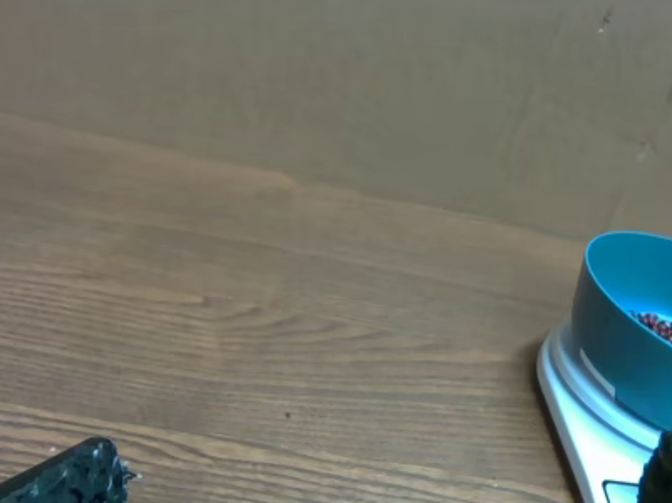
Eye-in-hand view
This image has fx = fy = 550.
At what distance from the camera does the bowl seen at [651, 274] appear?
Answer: It's 41.4 cm away.
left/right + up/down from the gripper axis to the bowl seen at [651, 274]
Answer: Go 19.9 cm right and 10.7 cm down.
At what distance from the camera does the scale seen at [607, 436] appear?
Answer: It's 32.8 cm away.
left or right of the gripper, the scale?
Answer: Right!
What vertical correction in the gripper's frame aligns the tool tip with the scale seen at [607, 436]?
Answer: It's 15.8 cm down.
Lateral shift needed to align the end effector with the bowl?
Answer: Probably 19.9 cm right.
